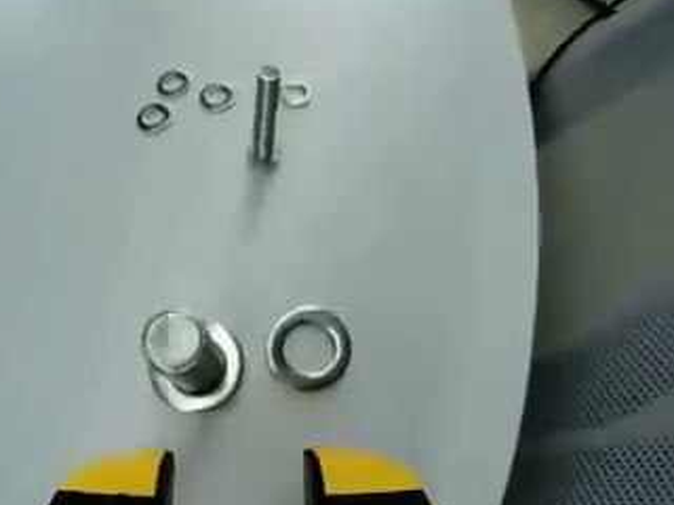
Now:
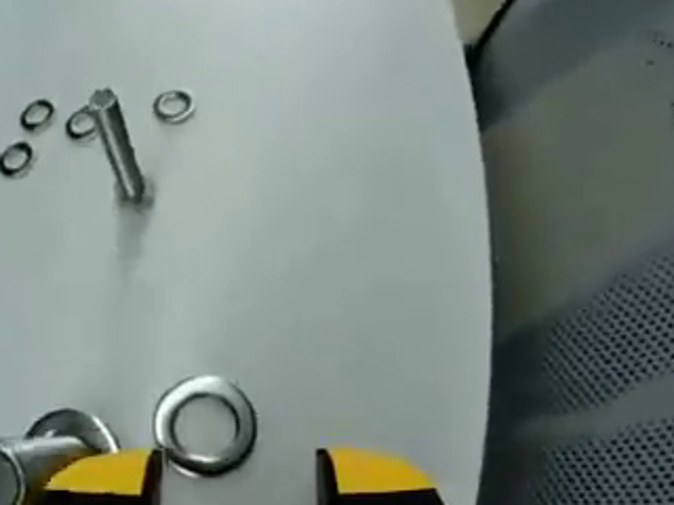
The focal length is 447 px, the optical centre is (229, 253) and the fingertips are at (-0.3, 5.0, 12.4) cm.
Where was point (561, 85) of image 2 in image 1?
[607, 114]
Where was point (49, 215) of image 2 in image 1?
[180, 171]
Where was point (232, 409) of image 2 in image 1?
[333, 335]
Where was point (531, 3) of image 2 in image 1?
[591, 42]
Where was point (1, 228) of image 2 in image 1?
[133, 178]
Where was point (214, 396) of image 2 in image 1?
[319, 323]
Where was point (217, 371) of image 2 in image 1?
[325, 305]
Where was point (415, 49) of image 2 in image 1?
[487, 76]
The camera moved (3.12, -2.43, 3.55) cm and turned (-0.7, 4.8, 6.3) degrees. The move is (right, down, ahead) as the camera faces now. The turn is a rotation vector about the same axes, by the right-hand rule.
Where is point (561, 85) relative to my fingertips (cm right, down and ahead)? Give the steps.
Same point in image 1: (607, 114)
Lens distortion: too large to triangulate
Estimated depth: about 17.0 cm
Right of the camera: about 17.0 cm
Down from the camera: about -8.6 cm
Offset = (right, down, depth) - fingertips = (17.0, -8.6, 17.0) - (-0.3, 5.0, 12.4) = (17.3, -13.6, 4.6) cm
If I closed now, would that point be between the fingertips? no
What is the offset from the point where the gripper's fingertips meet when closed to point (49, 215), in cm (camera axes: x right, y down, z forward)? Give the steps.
Same point in image 1: (180, 171)
Lens distortion: too large to triangulate
Estimated depth: about 18.0 cm
Right of the camera: about -7.7 cm
Down from the camera: about -1.6 cm
Offset = (right, down, depth) - fingertips = (-7.7, -1.6, 18.0) - (-0.3, 5.0, 12.4) = (-7.4, -6.6, 5.6) cm
If I closed now, would that point be between the fingertips? no
